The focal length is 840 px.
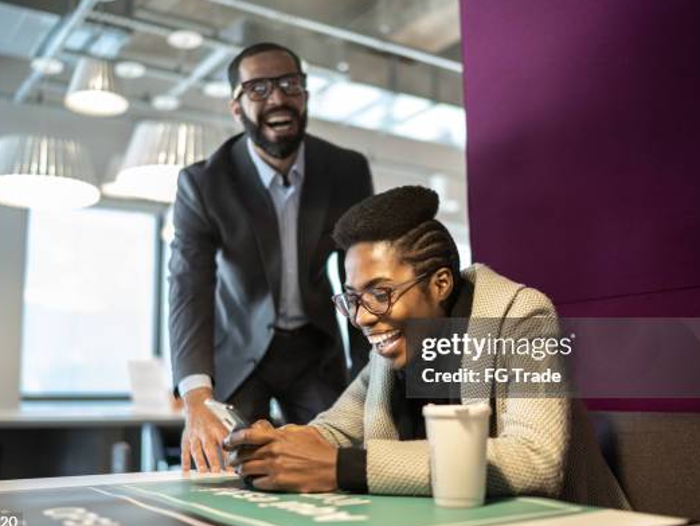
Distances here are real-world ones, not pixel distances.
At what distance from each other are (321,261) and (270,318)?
23 centimetres

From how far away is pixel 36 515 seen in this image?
1.00 metres

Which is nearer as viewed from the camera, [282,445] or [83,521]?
[83,521]

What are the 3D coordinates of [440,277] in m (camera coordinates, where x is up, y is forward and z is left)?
(-0.03, 1.46, -0.16)

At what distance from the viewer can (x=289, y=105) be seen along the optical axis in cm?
216

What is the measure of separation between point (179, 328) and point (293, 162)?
548 mm

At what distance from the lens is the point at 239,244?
2165 millimetres

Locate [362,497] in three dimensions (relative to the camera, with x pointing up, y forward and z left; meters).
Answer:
(-0.31, 1.12, -0.02)

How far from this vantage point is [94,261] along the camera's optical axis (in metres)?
7.79

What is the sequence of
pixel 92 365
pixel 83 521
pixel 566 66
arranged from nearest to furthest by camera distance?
pixel 83 521, pixel 566 66, pixel 92 365

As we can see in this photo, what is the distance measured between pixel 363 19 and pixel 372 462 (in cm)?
535

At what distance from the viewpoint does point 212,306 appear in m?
2.13

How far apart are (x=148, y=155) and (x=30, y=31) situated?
1802 millimetres

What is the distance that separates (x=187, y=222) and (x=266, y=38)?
4162 millimetres

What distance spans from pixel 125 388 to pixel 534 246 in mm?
6499

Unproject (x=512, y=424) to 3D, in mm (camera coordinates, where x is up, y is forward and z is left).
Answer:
(-234, 1230, -236)

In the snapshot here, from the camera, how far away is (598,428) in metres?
1.47

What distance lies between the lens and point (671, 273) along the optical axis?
1.67 m

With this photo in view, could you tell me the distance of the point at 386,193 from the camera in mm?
1525

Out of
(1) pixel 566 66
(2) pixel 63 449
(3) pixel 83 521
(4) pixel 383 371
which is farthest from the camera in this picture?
(2) pixel 63 449

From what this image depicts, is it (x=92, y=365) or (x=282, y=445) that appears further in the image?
(x=92, y=365)

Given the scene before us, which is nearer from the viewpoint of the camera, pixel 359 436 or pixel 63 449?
pixel 359 436

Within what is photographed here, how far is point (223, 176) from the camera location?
2201mm
